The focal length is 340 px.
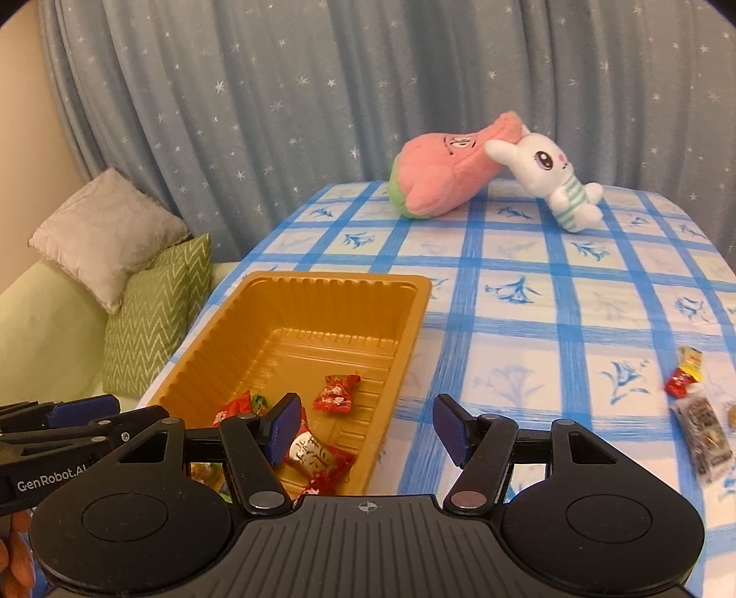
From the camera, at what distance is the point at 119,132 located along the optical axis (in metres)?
0.840

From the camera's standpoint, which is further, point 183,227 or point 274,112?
point 183,227

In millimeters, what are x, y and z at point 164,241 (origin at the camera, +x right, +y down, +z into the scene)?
(-670, -254, 977)

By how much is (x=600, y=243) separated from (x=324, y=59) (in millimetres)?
658

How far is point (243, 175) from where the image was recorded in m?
0.850

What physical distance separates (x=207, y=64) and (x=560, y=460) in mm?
989

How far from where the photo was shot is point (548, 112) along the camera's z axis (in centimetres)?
53.0

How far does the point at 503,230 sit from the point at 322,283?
29.8 centimetres

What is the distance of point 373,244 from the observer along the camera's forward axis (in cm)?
51.0

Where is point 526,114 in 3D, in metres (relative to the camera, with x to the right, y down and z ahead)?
(0.309, -0.396, 0.531)

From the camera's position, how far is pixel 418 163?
0.477 metres

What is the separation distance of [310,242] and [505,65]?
1.625ft

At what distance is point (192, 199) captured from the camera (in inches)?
38.81

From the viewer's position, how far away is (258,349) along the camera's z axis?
14.95 inches

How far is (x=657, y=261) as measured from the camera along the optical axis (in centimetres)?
35.4

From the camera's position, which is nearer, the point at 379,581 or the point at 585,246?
the point at 379,581

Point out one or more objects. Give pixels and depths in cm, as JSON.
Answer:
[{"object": "red-and-white candy", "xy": [315, 456], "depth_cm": 24.0}, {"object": "orange plastic tray", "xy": [416, 317], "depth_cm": 28.3}, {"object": "white bunny plush", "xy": [559, 181], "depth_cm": 39.9}, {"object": "red candy", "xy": [336, 393], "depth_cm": 29.5}, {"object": "pink plush", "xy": [448, 177], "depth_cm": 45.9}]

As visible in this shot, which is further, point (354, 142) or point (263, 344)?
point (354, 142)
